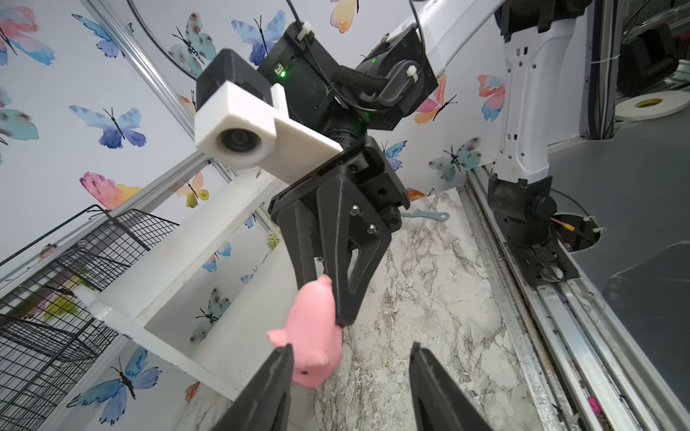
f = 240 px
1. From the camera's view, which side of the pink pig should you push, right or left, to slide it away from the marble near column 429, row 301?
right
2. Suppose the frame gets spun around a half turn. Would the pink pig then be to the left or right of the marble?
right
